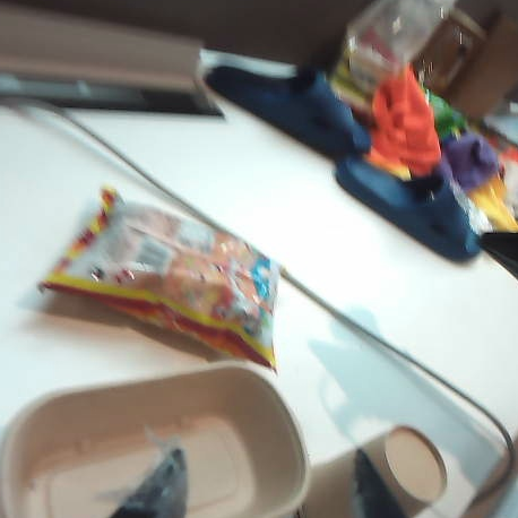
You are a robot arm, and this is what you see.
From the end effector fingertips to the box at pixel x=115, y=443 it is 290 millimetres.
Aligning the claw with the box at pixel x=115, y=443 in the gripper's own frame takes 126 millimetres to the left and 193 millimetres down.
